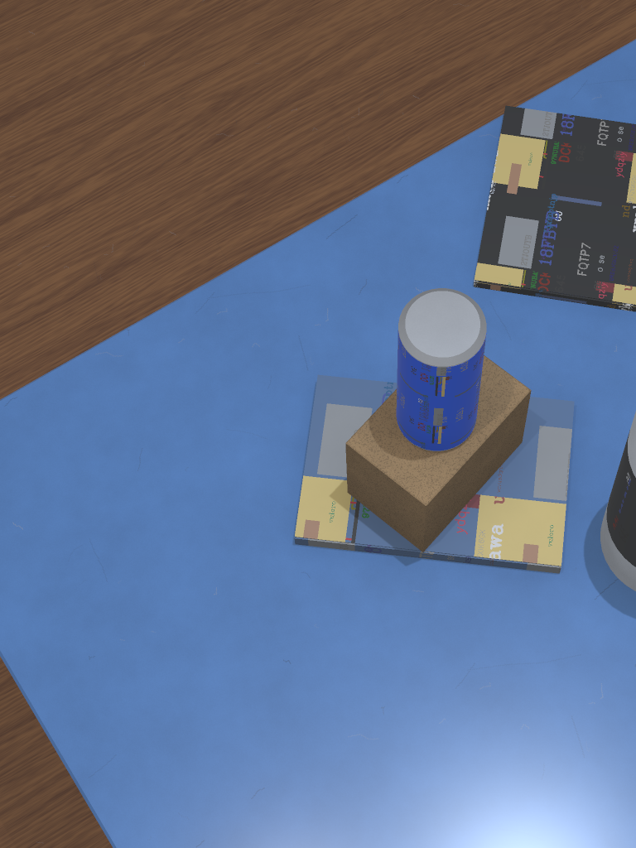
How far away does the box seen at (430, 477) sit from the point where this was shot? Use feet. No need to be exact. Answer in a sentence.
It's about 4 feet away.

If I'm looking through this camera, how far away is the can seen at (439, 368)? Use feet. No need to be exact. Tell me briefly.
4 feet from the camera.

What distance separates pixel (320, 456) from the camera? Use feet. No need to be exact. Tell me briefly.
4 feet, roughly.

